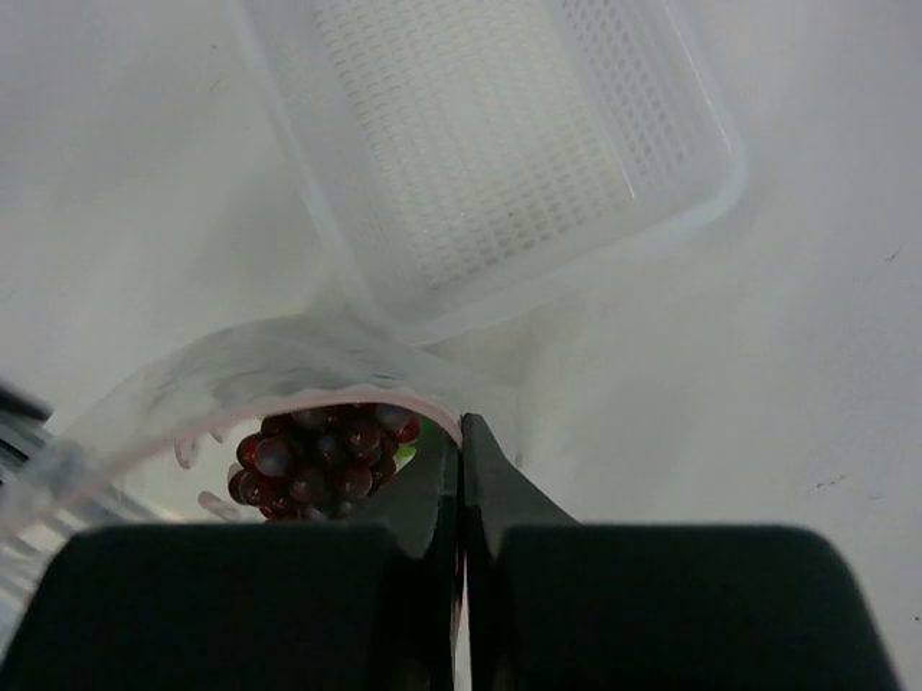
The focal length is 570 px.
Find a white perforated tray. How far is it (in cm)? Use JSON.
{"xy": [491, 151], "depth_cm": 45.3}
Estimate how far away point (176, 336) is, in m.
0.453
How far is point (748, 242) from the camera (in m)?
0.449
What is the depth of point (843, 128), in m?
0.451
